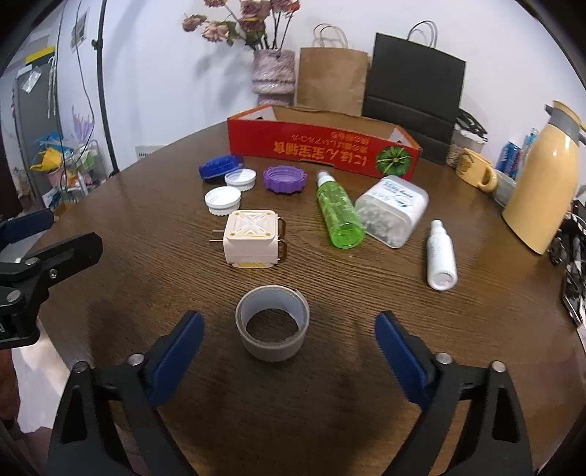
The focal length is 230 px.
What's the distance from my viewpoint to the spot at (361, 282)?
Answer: 181 mm
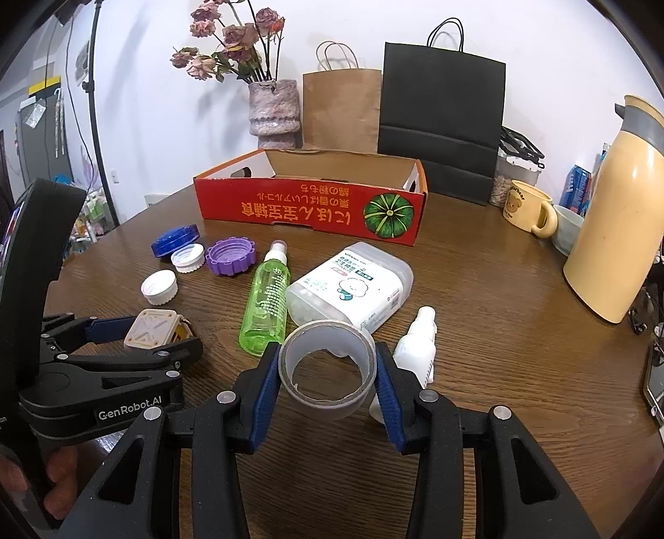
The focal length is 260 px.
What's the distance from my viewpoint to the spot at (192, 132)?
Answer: 754 mm
